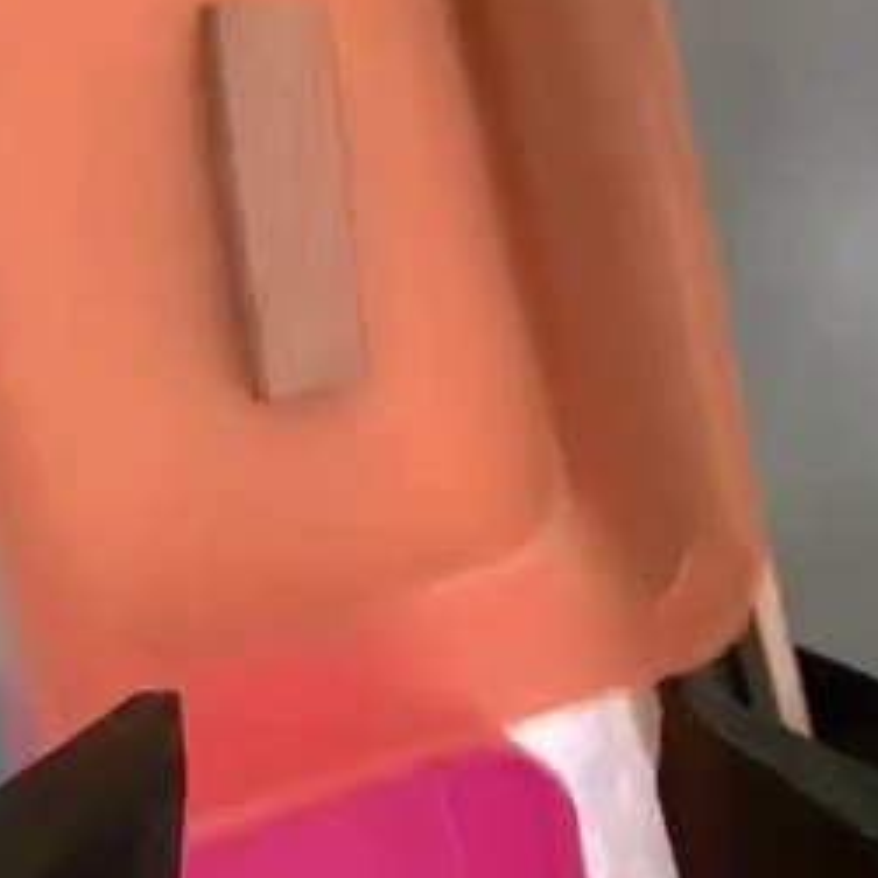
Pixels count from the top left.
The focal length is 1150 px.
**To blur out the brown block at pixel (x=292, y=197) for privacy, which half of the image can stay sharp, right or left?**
right

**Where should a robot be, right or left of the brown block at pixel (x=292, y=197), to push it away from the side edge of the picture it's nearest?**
left

